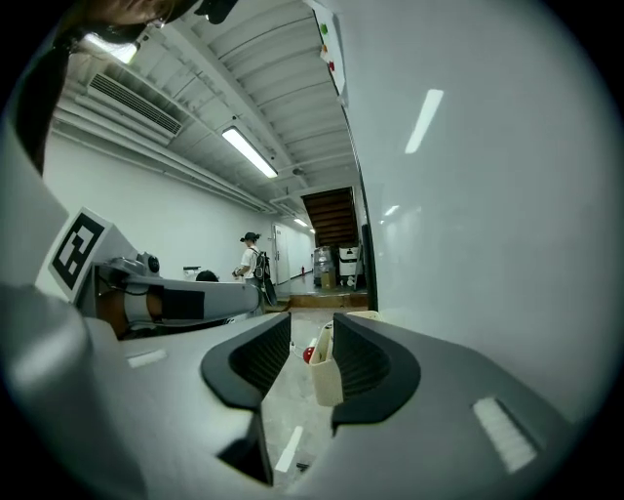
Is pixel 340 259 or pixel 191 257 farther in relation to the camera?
pixel 340 259

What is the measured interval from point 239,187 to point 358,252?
292.2 cm

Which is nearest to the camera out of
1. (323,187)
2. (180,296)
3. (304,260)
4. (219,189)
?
(180,296)

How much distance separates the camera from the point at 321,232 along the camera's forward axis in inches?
147.33

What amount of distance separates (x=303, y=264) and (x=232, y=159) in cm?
286.5

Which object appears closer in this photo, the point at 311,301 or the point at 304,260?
the point at 311,301

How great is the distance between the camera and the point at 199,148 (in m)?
1.549

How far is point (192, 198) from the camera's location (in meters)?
1.875

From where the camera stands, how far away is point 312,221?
369.6cm

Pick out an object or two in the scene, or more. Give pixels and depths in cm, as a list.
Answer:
- box (324,372): 16.6 cm

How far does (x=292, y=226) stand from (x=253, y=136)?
7.895ft

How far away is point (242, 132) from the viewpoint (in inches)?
58.73

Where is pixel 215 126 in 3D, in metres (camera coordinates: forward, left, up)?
(1.282, 1.165, 1.443)

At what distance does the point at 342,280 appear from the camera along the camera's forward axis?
3.260 m

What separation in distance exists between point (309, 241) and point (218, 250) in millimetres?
2292

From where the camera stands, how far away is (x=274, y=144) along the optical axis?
169.2cm

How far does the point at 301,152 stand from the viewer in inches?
81.46

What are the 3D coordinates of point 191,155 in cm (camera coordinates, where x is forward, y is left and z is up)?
(160.9, 180.3, 135.0)
